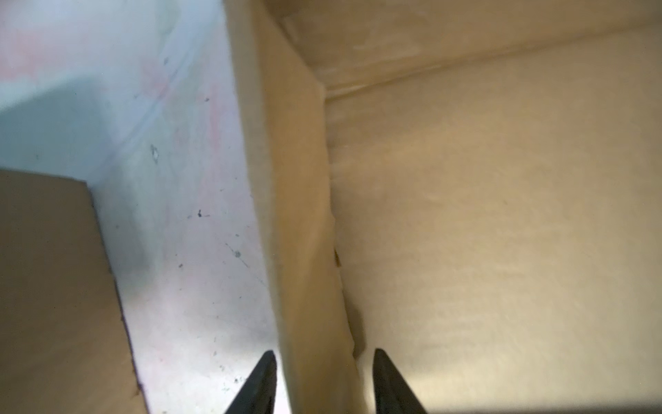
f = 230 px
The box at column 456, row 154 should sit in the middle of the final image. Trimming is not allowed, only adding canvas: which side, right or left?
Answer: right
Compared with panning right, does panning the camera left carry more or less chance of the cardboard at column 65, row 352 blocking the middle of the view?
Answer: more
